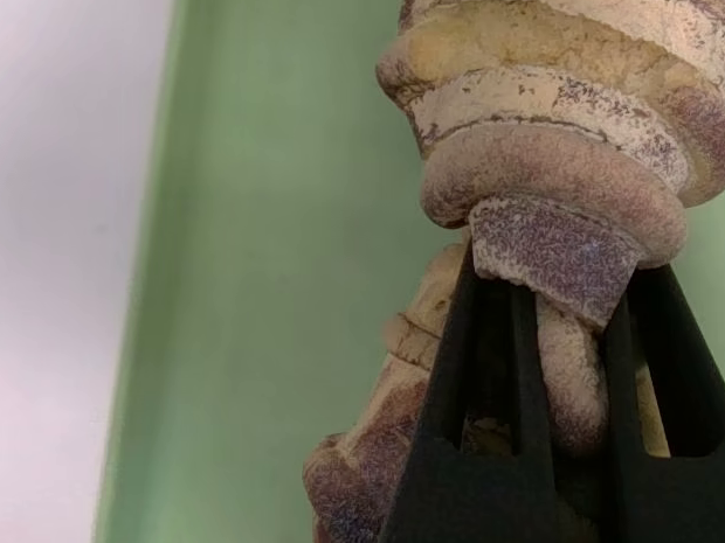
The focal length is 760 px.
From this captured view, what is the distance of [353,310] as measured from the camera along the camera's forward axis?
0.528ft

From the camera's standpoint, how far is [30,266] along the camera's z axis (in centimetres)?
18.6

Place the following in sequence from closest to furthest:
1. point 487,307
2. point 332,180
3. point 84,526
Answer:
point 487,307, point 332,180, point 84,526

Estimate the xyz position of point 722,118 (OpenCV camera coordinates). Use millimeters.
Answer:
(44, -19, 88)

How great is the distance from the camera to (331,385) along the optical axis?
0.163 meters

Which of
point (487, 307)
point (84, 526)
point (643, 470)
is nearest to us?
point (643, 470)

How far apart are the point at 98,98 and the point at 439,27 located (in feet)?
0.348

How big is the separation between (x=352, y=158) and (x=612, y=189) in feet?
0.268

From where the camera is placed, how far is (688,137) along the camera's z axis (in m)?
0.090

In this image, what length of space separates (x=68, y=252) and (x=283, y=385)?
2.34 inches

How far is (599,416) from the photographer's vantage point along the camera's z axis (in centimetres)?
8.0

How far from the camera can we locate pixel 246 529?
0.169m

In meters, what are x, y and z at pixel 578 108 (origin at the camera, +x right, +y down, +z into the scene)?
(0.026, -0.020, 0.089)

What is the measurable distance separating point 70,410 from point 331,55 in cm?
9.9

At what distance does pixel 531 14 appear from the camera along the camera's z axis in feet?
0.302

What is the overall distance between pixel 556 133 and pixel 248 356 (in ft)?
0.324

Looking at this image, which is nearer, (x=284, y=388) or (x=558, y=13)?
(x=558, y=13)

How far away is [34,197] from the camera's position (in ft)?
0.610

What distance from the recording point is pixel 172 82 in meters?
0.175

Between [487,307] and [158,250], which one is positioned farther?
[158,250]

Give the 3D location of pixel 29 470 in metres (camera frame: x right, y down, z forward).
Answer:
(-0.074, 0.045, 0.187)

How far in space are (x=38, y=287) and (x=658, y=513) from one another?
15.6 centimetres

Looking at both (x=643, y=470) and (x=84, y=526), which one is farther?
(x=84, y=526)
